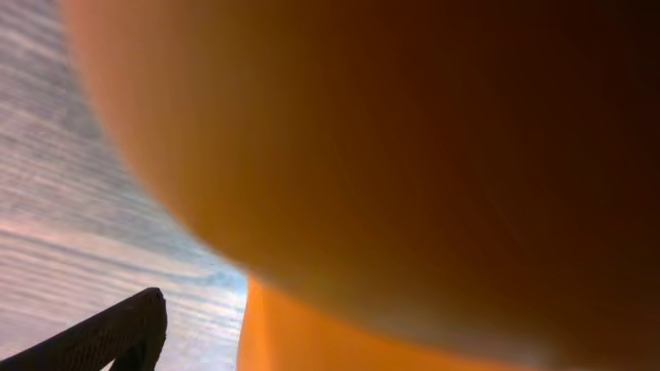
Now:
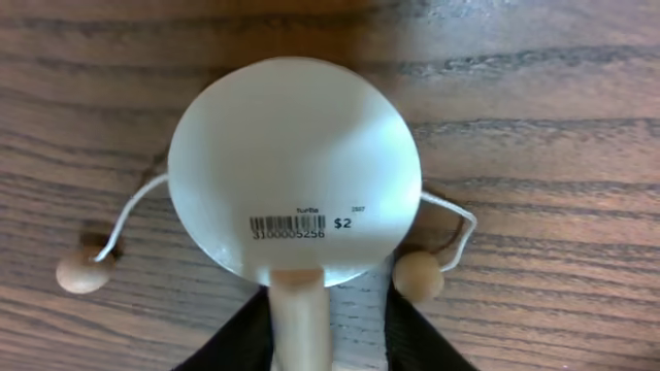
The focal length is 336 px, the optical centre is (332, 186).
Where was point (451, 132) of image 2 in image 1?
out of view
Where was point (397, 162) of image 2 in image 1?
out of view
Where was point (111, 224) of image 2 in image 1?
out of view
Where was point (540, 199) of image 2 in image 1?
out of view
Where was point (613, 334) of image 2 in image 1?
out of view
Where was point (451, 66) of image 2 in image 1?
out of view
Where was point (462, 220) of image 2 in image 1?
out of view
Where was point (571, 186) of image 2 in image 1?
out of view
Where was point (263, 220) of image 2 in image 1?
out of view
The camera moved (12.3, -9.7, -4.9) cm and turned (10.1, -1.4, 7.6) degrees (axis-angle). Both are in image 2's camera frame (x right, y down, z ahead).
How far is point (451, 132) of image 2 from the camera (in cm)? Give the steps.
Match in image 1: out of view, so can't triangulate
Estimated depth ≈ 7.2 cm
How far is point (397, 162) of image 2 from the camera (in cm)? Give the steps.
Match in image 1: out of view, so can't triangulate
Estimated depth ≈ 6.5 cm
